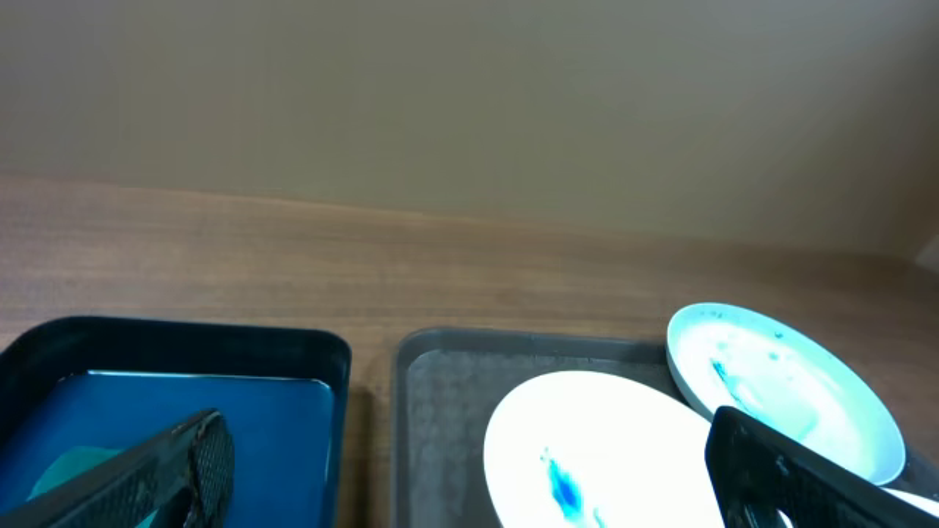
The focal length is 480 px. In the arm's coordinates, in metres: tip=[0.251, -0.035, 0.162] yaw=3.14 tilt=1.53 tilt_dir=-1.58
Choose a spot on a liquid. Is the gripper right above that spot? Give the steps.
Liquid: pixel (103, 411)
Spot straight below the gripper: below the picture
Error right in the picture ≈ -0.185 m
Error up in the picture ≈ 0.135 m
Picture right, in the arm's axes = (cos(yaw), sin(yaw)) = (cos(3.14), sin(3.14)) = (-1.000, 0.002)
Picture up, in the arm's axes = (-sin(yaw), cos(yaw)) = (-0.002, -1.000)
Move = error right × picture right + error up × picture up = -0.185 × (-1.000, 0.002) + 0.135 × (-0.002, -1.000) = (0.185, -0.135) m
Target = tip + move = (0.251, -0.035) + (0.185, -0.135) = (0.436, -0.170) m
Distance to move = √(0.185² + (-0.135)²) = 0.229 m
Lined up (within 0.02 m)? 0.229 ≥ 0.02, so no
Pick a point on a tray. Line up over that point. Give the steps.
Tray: pixel (461, 367)
Spot straight below the gripper: below the picture
Error right in the picture ≈ 0.028 m
Error up in the picture ≈ 0.223 m
Picture right, in the arm's axes = (cos(yaw), sin(yaw)) = (cos(3.14), sin(3.14)) = (-1.000, 0.002)
Picture up, in the arm's axes = (-sin(yaw), cos(yaw)) = (-0.002, -1.000)
Move = error right × picture right + error up × picture up = 0.028 × (-1.000, 0.002) + 0.223 × (-0.002, -1.000) = (-0.028, -0.223) m
Target = tip + move = (0.251, -0.035) + (-0.028, -0.223) = (0.223, -0.258) m
Distance to move = √((-0.028)² + (-0.223)²) = 0.225 m
Lined up to begin with (within 0.02 m)? 0.225 ≥ 0.02, so no
